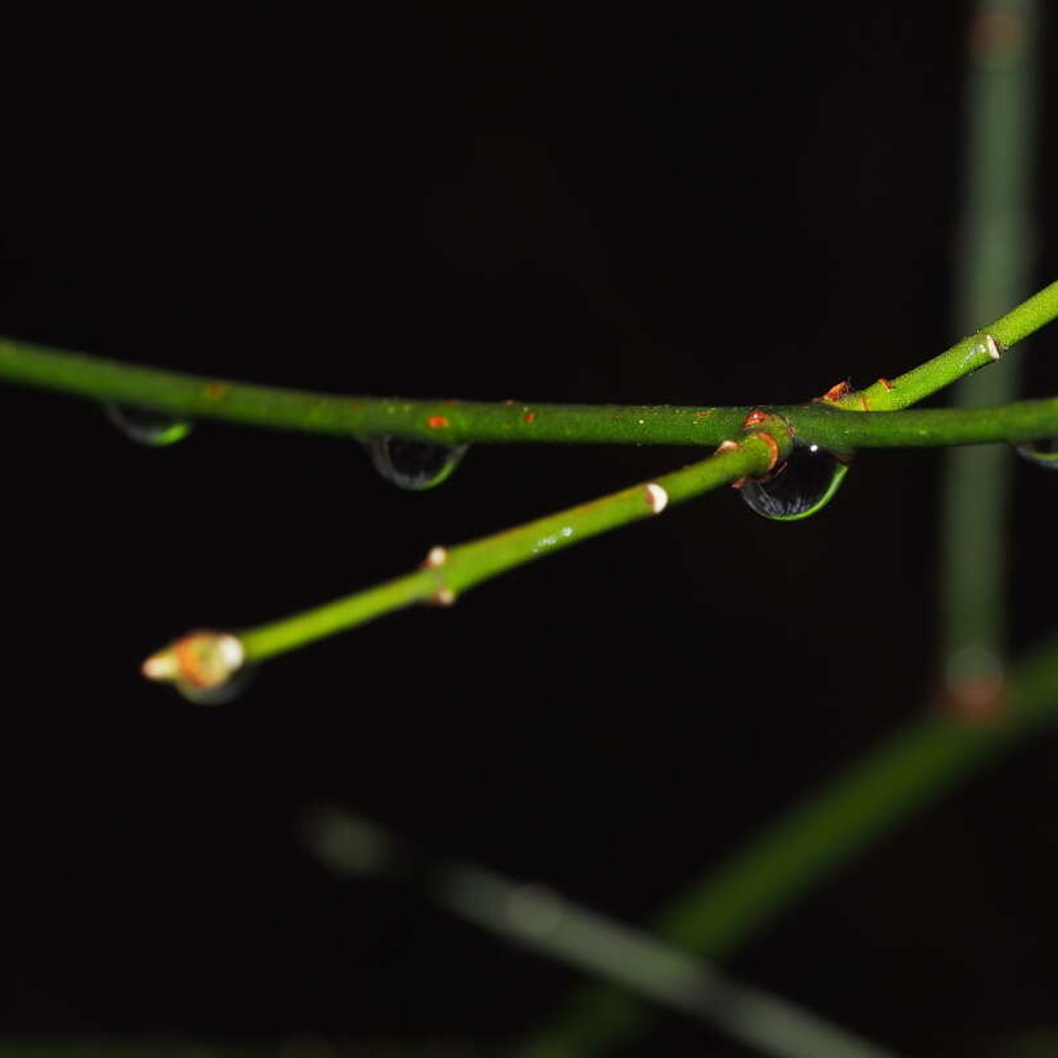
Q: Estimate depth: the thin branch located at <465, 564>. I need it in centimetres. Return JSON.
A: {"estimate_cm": 7.9}
